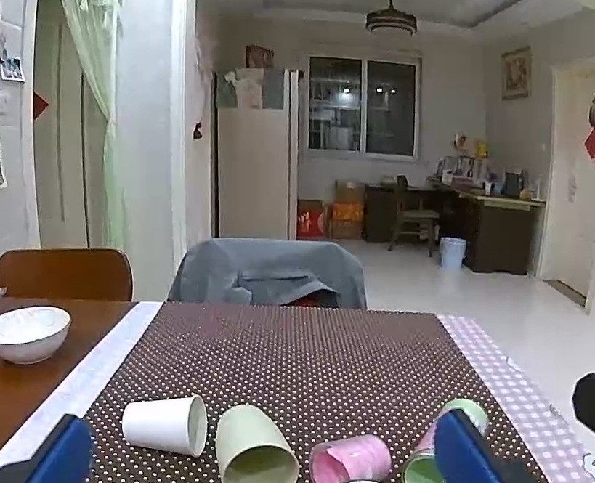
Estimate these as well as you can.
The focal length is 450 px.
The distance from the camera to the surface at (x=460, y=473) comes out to 8.9 centimetres.
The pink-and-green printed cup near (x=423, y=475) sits 42.1 centimetres from the camera.
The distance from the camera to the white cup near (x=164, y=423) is 45.4 centimetres.
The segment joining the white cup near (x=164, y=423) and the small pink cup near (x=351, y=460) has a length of 21.1 centimetres.
